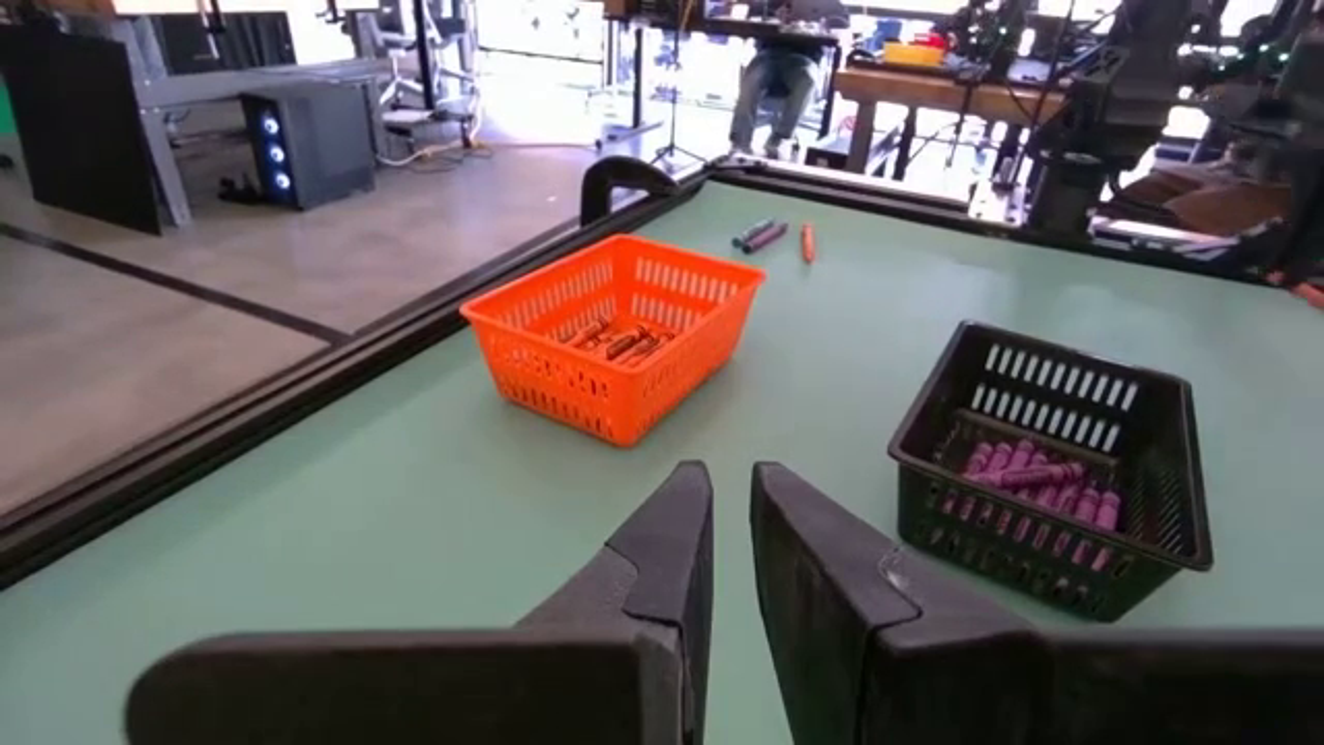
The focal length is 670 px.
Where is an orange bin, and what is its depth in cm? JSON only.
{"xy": [632, 280], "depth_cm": 47.3}
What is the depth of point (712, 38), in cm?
347.0
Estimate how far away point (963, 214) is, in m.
0.71
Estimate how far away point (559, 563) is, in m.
0.28
